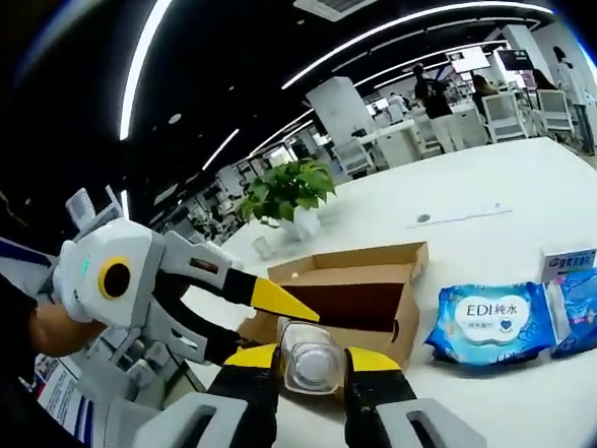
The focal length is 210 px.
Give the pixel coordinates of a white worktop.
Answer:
(505, 402)

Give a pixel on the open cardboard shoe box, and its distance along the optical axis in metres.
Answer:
[362,291], 0.295 metres

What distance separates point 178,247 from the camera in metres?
0.14

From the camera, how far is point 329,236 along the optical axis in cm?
72.8

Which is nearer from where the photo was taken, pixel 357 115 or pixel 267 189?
pixel 267 189

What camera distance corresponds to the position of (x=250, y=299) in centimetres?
13.2

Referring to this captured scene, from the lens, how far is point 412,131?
2.78 metres

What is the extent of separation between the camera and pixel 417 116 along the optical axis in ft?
7.85

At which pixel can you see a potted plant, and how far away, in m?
(281, 194), 0.728 m

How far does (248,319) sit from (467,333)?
1.222 feet

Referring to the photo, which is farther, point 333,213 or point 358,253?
point 333,213

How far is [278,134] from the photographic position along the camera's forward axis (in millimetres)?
5893

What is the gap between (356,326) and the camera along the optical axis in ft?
1.08

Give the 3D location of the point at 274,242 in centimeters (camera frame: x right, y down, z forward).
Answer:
(-11.3, 8.6, 101.5)

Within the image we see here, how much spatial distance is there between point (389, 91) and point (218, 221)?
623.7 cm

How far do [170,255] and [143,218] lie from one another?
6408 millimetres

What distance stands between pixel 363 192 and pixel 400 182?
0.601 feet

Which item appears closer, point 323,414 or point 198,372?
point 323,414

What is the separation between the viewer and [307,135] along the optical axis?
5825 mm

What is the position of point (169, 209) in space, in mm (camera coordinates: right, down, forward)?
(-3957, -529, 5734)
